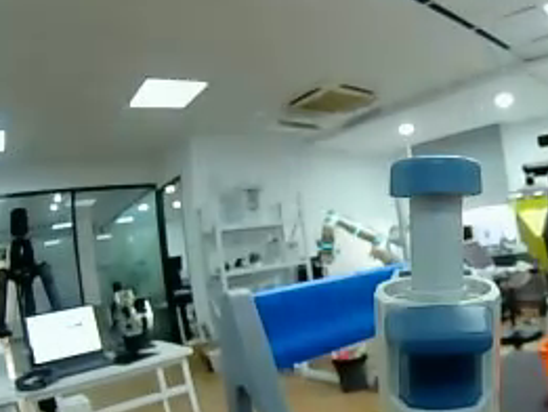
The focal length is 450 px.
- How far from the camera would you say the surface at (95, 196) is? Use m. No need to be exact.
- Roughly 5.77 metres.
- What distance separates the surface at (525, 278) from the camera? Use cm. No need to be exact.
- It's about 224 centimetres away.
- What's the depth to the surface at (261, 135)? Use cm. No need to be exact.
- It's roughly 557 centimetres from the lens.
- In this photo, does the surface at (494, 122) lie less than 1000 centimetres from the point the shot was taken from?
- Yes.
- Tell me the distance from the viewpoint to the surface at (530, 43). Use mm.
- 3210 millimetres.
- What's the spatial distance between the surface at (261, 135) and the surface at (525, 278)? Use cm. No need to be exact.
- Around 392 centimetres.
